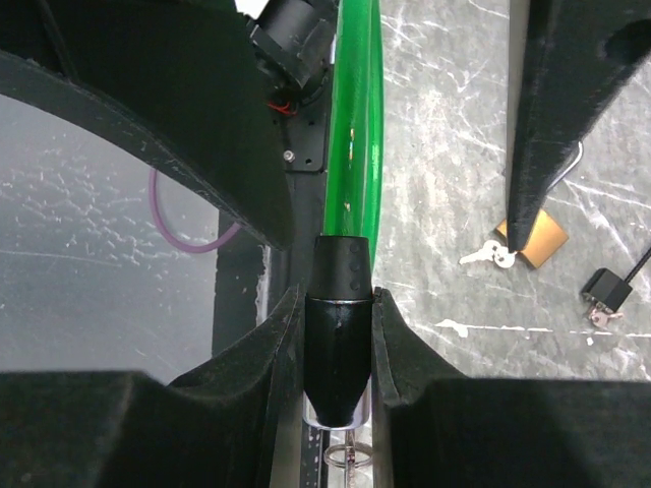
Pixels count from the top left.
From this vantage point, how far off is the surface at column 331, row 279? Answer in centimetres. Around 12.9 cm.
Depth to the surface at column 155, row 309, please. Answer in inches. Around 18.9 in.
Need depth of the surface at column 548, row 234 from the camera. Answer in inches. Around 16.3 in.
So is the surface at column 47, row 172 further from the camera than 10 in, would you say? Yes.
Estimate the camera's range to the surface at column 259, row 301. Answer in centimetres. Around 46.2 cm.
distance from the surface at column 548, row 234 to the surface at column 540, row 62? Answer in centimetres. Around 39.7 cm.
